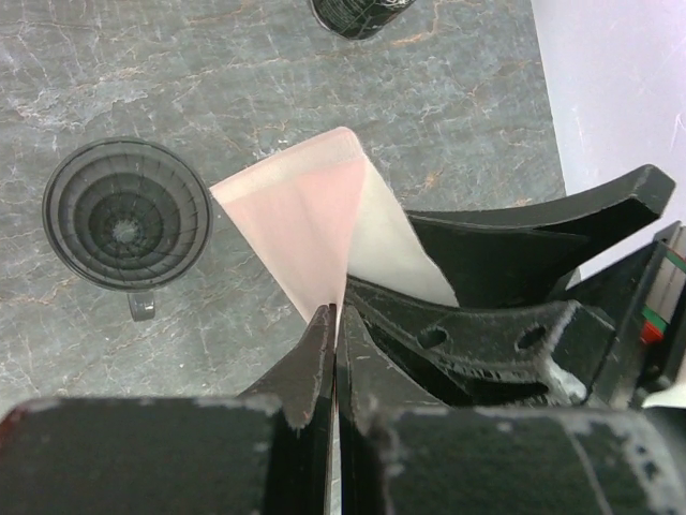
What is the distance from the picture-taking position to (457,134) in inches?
23.27

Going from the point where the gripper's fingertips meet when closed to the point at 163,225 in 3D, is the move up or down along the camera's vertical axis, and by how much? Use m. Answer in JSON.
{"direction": "up", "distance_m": 0.044}

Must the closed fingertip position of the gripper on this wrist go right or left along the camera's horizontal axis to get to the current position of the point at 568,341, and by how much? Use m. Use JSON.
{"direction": "right", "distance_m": 0.052}

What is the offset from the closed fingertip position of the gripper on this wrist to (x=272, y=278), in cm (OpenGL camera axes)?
(-6.5, -0.1, -29.2)

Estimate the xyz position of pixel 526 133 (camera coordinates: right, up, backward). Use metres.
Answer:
(0.265, 0.179, -0.665)

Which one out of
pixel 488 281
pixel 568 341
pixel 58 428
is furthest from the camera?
pixel 488 281

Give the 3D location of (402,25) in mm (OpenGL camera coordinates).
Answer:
(73, 285, -565)

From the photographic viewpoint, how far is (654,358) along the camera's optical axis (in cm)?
10.8

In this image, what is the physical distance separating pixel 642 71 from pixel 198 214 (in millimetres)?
641

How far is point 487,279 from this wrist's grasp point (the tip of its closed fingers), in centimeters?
6.4

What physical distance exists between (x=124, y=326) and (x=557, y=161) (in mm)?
628

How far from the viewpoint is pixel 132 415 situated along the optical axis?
0.107 feet

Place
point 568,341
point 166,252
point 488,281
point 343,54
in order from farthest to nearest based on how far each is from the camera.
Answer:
1. point 343,54
2. point 166,252
3. point 488,281
4. point 568,341

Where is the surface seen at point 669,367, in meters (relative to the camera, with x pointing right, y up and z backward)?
(0.074, -0.025, -0.104)

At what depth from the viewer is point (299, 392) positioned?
80 millimetres

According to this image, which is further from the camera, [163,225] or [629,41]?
[629,41]

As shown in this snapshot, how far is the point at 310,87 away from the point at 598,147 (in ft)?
1.55

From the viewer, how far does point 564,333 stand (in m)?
0.10

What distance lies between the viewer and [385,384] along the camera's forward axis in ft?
0.28

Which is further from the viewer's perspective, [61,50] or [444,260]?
[61,50]

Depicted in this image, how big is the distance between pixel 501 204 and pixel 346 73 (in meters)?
0.27

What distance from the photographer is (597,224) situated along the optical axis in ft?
0.47

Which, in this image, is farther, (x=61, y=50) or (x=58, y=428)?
(x=61, y=50)

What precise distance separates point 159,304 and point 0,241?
0.398 ft

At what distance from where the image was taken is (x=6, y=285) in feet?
1.10

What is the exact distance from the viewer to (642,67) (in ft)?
2.09

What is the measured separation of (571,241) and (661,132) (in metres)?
0.62
